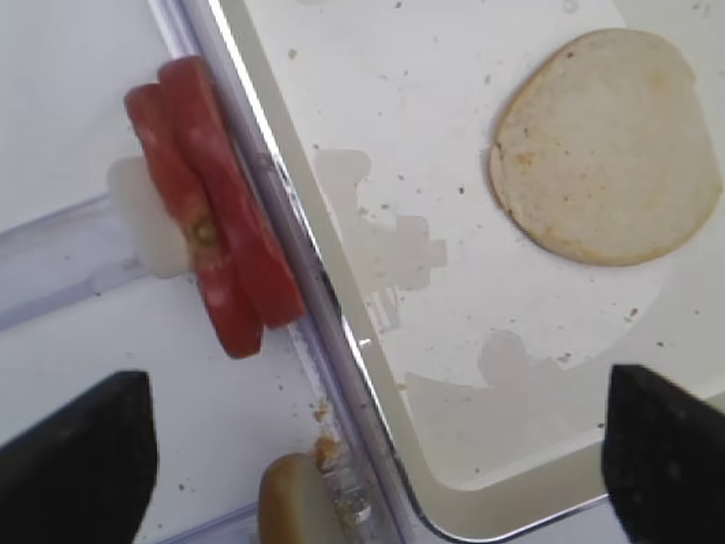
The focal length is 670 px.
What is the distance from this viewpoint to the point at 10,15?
24.5 cm

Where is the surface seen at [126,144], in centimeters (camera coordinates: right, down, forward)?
(-8.9, -4.8, 25.5)

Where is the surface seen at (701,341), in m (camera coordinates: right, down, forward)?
(0.141, 0.029, 0.279)

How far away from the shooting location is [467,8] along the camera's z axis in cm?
25.3

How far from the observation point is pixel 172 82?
19.8cm

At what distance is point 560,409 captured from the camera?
0.280m

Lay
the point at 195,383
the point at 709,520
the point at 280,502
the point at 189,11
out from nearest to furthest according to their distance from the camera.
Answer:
the point at 709,520 < the point at 280,502 < the point at 189,11 < the point at 195,383

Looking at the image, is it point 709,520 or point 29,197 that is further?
point 29,197

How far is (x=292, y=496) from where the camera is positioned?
0.694 ft

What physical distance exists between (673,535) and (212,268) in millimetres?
153

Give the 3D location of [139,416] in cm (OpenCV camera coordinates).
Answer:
(-3.4, 2.2, 10.5)

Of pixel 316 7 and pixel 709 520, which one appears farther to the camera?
pixel 316 7

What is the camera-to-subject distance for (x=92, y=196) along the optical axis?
257 mm

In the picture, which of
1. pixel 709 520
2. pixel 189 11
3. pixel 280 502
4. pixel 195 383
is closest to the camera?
pixel 709 520

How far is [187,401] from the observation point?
0.272m

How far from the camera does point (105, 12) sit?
247 mm

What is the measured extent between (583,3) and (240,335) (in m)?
0.179

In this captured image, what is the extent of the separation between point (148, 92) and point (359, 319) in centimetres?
11.8

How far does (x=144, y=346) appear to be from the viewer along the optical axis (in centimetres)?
26.8

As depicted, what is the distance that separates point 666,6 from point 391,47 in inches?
4.28

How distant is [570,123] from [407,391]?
12.4 centimetres

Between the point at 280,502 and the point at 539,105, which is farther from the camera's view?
the point at 539,105

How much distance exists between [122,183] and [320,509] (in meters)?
0.130
